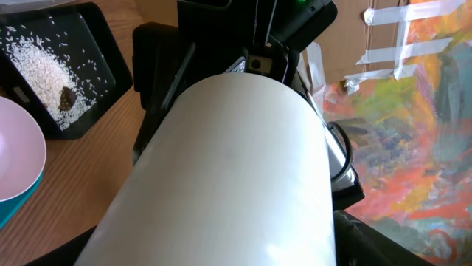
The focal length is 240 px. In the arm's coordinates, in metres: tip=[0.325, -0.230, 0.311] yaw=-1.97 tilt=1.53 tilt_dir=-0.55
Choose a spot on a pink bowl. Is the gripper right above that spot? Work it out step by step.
Pink bowl: at (22, 139)
Where the gripper would land: left of the image
Error right in the image ≈ 0.029 m
Error up in the image ≈ 0.188 m
Image right, in the arm's axes = (cos(yaw), sin(yaw)) = (cos(-1.97), sin(-1.97)) = (-0.389, -0.921)
Image up, in the arm's axes = (-sin(yaw), cos(yaw)) = (0.921, -0.389)
Move = error right * image right + error up * image up = 0.029 * (-0.389, -0.921) + 0.188 * (0.921, -0.389) = (0.162, -0.100) m
Target = tip + move = (0.325, -0.230) + (0.162, -0.100) = (0.487, -0.330) m
Length of the move = sqrt(0.162^2 + (-0.100)^2) = 0.190 m
Lined up (within 0.02 m)? 0.190 >= 0.02, so no
